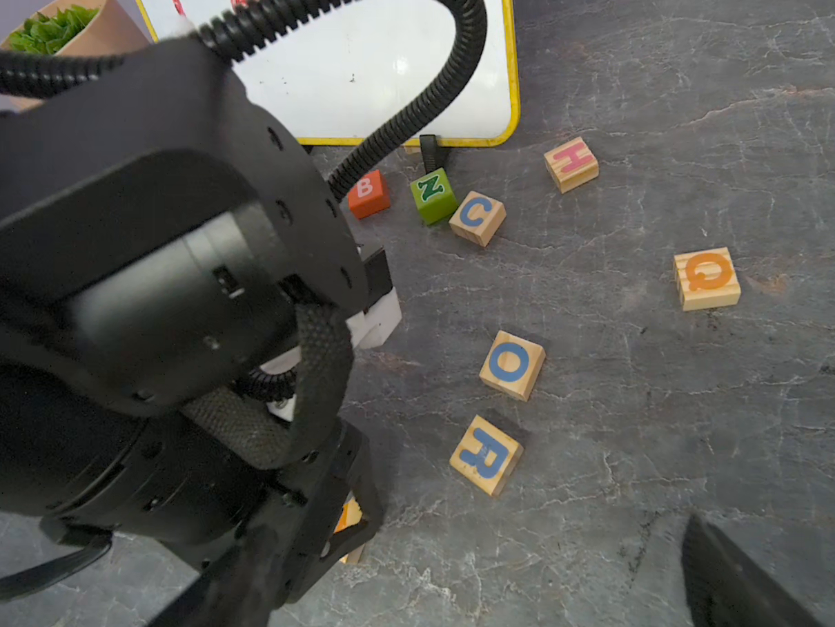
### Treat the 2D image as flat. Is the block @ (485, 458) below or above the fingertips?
above

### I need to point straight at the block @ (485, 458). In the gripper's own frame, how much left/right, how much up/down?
right: 0.3 cm / down: 10.1 cm

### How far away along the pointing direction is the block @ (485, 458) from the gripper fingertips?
12.7 cm

